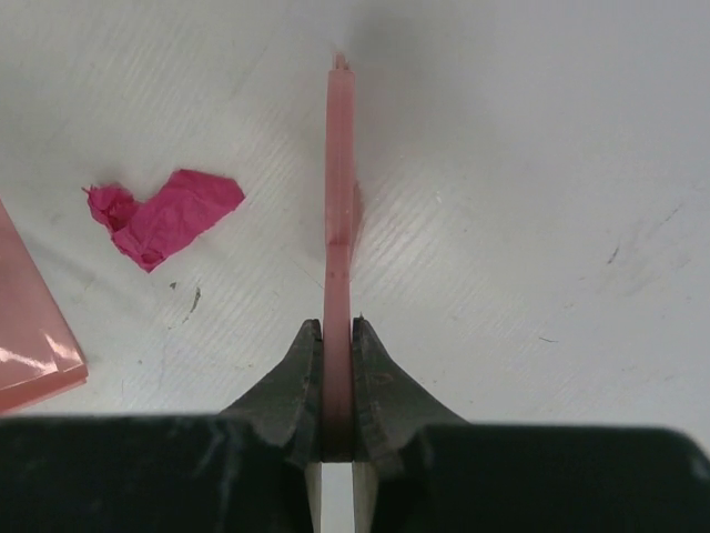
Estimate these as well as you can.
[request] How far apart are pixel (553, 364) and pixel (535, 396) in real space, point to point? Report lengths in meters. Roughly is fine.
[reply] 0.03 m
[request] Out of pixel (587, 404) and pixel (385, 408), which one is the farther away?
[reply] Pixel (587, 404)
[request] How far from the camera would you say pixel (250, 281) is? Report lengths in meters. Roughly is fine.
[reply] 0.30 m
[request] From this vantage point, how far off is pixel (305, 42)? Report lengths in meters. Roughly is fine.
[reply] 0.25 m
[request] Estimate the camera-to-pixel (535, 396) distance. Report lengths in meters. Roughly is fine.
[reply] 0.34 m
